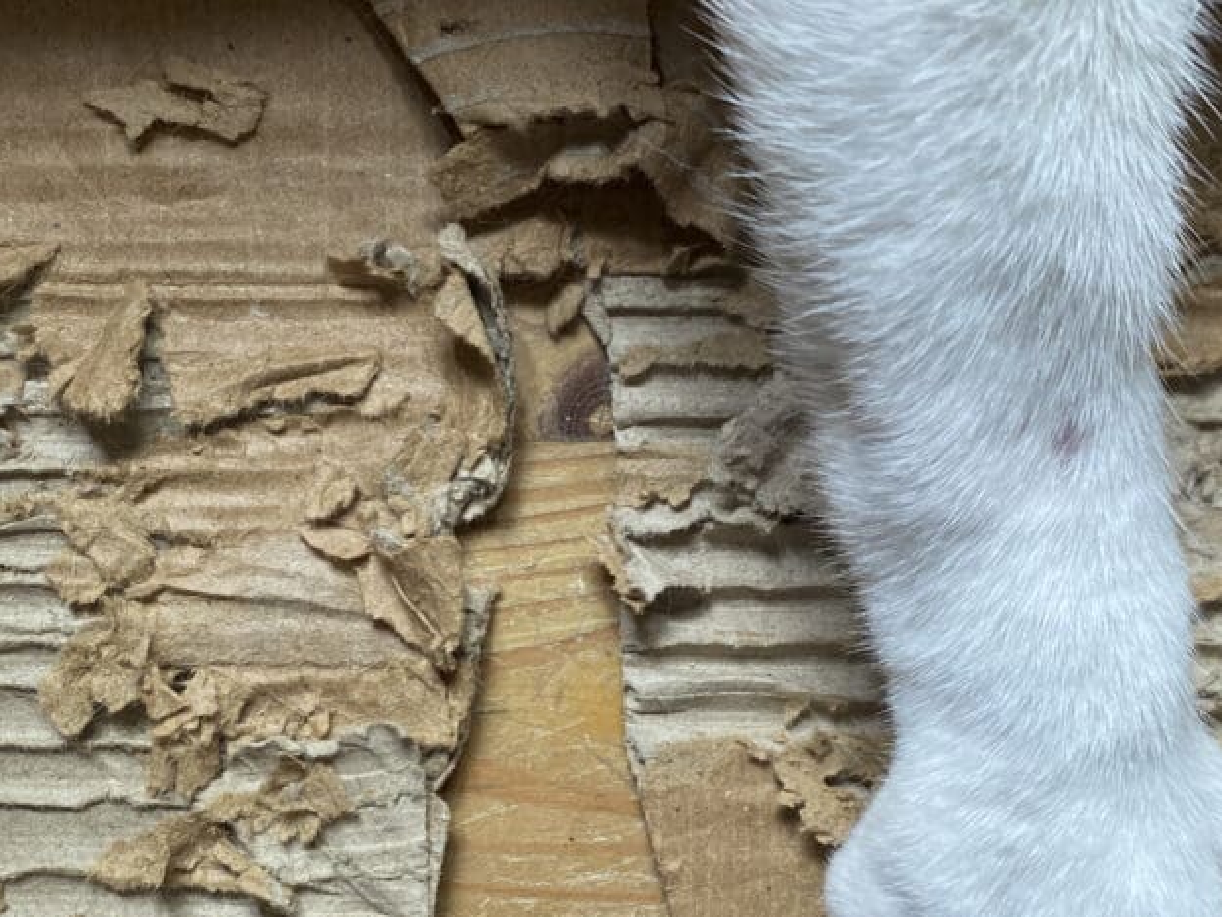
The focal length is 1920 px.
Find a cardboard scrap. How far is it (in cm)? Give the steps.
Position in the image: (184, 103)
Endpoints: (85, 103), (267, 103)
Size in pixels = 267 − 85 = 182 px
True size ≈ 1.8 cm
Depth = focal length × true size / size in pixels = 1920 × 1.8 / 182 = 19.0 cm
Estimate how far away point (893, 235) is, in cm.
16.9
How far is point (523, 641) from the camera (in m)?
0.20
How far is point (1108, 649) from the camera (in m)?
0.18
